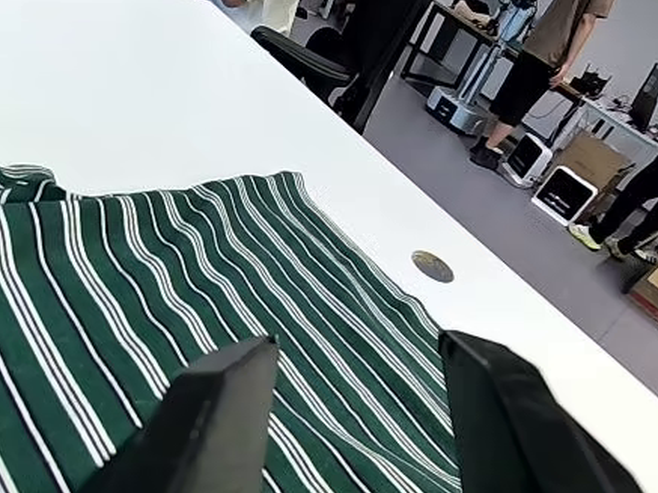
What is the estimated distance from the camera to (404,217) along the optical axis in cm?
51.4

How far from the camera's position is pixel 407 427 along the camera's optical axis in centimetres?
27.8

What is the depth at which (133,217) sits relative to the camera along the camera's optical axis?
1.093 ft

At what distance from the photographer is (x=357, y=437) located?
256 mm

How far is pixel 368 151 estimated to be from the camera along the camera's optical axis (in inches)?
24.17

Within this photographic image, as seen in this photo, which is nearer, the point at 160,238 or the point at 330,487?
the point at 330,487

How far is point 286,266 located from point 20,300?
0.555ft

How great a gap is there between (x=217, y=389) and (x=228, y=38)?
2.475ft

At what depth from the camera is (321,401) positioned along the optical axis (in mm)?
271

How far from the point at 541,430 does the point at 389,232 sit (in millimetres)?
420

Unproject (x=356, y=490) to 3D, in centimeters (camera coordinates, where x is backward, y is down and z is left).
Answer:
(-22.6, 12.7, -1.4)

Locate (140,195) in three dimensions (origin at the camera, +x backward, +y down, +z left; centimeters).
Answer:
(-35.7, -3.6, 13.7)

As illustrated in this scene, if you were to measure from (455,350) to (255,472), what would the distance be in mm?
45

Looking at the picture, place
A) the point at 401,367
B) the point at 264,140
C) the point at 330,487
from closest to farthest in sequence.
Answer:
the point at 330,487 → the point at 401,367 → the point at 264,140

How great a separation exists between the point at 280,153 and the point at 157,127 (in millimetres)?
123

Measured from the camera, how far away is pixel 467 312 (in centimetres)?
42.1

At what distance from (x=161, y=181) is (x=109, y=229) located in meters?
0.089

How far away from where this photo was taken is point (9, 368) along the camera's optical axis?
222mm

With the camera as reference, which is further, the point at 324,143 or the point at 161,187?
the point at 324,143

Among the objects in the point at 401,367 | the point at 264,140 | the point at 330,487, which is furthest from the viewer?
the point at 264,140

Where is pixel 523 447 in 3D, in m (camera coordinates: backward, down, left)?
(-0.059, 0.028, -0.027)

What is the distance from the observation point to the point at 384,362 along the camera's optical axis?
320 mm
